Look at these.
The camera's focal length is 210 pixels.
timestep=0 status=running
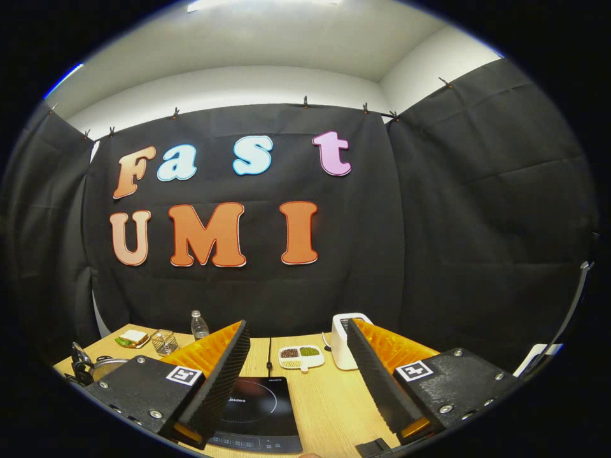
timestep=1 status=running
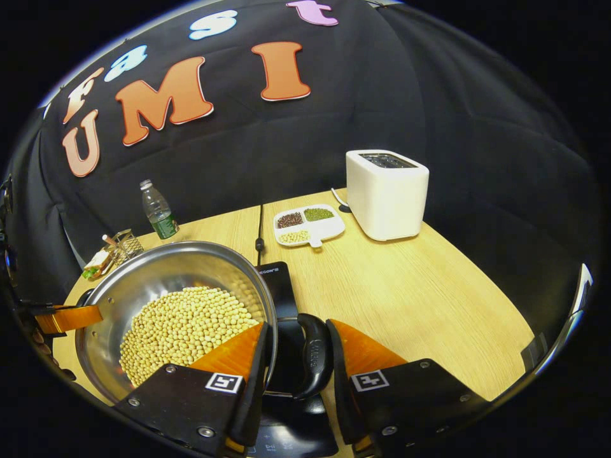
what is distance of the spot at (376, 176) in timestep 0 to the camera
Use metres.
It's roughly 0.987 m from the lens.
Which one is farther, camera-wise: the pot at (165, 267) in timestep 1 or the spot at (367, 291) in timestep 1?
It's the spot at (367, 291) in timestep 1.
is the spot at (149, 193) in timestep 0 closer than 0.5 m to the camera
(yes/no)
no
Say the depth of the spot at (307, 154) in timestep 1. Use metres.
0.625 m or so.
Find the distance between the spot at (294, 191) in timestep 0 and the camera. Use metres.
0.906 m.
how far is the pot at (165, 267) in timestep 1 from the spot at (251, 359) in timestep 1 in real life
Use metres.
Around 0.212 m.
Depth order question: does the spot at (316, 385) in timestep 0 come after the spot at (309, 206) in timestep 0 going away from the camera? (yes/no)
no
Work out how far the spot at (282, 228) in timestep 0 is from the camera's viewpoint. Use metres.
I'd estimate 0.880 m.
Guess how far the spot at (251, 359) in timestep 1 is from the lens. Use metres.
0.083 m from the camera.
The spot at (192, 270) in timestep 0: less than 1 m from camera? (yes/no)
yes
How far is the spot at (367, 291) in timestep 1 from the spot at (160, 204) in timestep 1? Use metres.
roughly 0.498 m
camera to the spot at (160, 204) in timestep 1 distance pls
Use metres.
0.404 m or so.
